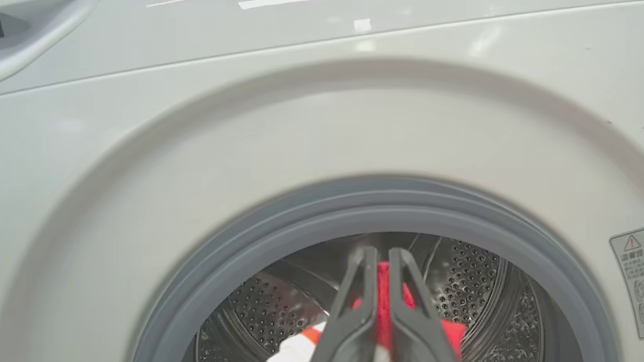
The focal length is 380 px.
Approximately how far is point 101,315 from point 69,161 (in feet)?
0.293

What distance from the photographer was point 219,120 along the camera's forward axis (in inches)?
8.45

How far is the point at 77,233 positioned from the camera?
0.222 m

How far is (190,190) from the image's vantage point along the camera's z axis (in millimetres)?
218

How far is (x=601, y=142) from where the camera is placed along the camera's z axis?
7.84 inches

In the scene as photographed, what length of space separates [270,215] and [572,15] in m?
0.191

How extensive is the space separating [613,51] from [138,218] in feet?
0.894

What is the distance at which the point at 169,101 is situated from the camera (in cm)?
20.7

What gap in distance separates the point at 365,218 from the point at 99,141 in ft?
0.467

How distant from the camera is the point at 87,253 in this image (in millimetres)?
225

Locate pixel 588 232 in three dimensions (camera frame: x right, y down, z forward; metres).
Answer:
(0.162, 0.031, 0.209)

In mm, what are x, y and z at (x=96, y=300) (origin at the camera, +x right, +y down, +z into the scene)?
(-128, 69, 229)

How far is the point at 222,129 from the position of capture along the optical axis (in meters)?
0.216

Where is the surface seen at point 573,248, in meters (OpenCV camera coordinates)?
(0.154, 0.041, 0.211)

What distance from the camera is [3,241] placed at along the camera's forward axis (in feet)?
0.724

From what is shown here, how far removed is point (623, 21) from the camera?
185 millimetres

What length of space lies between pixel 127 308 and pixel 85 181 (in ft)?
0.246

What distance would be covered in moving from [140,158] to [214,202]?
0.142ft
